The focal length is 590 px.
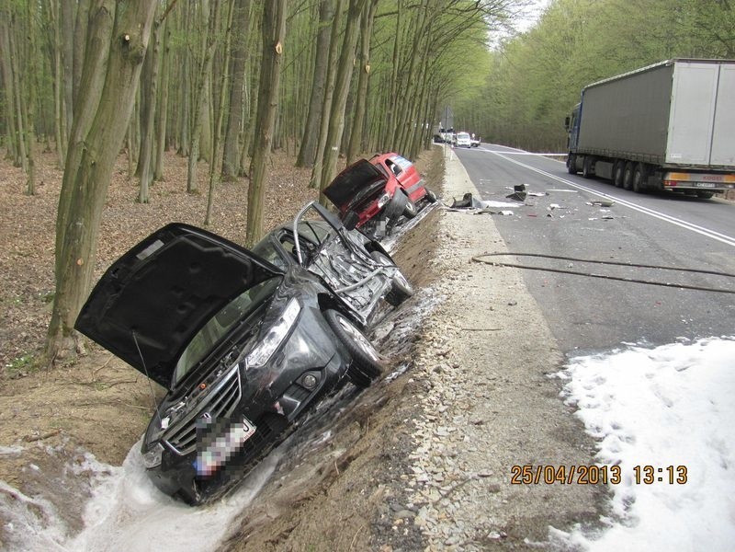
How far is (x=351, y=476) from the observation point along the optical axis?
3883mm

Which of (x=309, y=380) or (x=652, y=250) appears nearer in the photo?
(x=309, y=380)

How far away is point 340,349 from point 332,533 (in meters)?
1.74

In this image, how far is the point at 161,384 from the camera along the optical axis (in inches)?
226

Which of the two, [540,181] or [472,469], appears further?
[540,181]

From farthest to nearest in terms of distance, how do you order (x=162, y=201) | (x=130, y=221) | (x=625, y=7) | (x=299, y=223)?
(x=625, y=7), (x=162, y=201), (x=130, y=221), (x=299, y=223)

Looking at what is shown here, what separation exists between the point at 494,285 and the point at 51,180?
63.7ft

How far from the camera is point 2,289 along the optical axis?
9805 millimetres

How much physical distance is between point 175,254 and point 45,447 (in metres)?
2.10

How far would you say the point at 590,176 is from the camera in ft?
82.4

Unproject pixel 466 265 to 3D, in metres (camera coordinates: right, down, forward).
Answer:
(1.44, -0.15, 8.61)

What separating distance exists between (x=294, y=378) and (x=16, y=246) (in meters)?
10.5

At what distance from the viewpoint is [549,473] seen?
3.53 meters

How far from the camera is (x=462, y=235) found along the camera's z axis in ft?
35.7

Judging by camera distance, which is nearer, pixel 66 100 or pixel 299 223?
pixel 299 223

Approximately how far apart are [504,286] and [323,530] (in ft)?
15.4

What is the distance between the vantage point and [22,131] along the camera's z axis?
18.6 metres

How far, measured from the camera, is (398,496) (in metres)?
3.46

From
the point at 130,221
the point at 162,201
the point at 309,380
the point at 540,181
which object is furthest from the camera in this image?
the point at 540,181

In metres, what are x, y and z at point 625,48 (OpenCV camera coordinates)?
(14.98, -13.21, 34.22)

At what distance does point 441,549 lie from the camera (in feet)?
9.91

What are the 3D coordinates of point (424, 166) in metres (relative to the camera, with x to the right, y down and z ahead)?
(3.40, -6.44, 34.84)

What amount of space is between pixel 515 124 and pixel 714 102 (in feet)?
215
